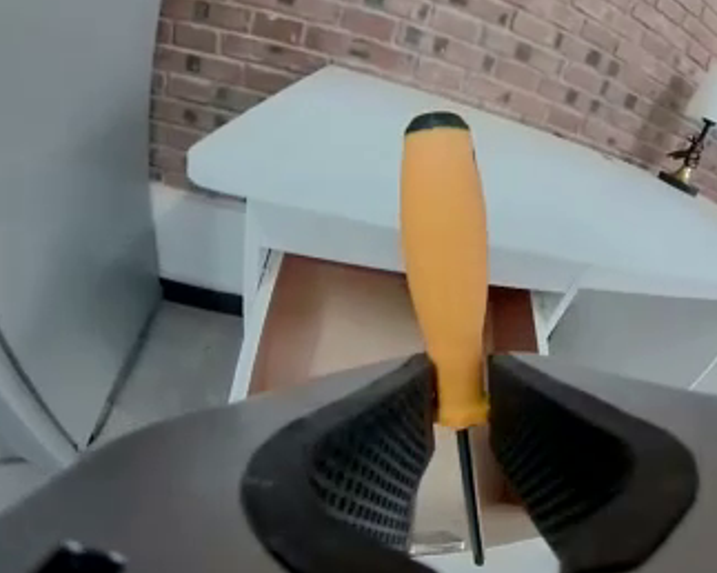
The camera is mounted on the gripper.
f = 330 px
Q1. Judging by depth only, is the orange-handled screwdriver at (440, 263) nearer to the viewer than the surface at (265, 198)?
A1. yes

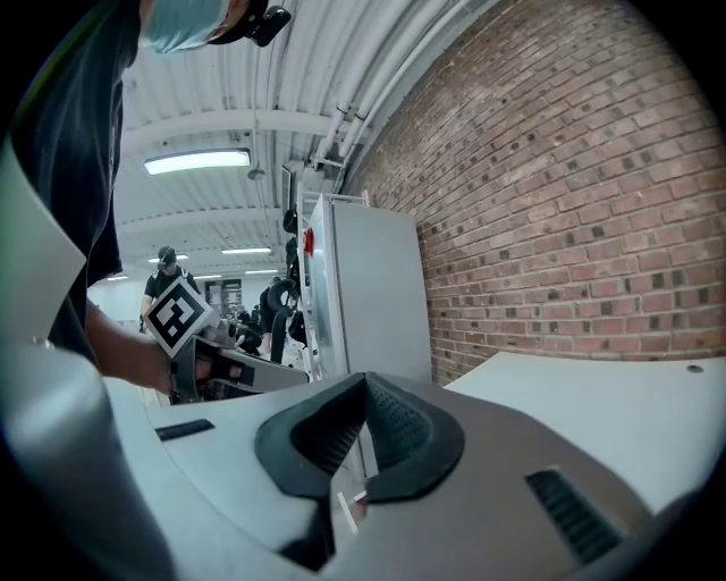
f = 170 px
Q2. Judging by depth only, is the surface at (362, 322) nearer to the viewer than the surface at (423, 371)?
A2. yes

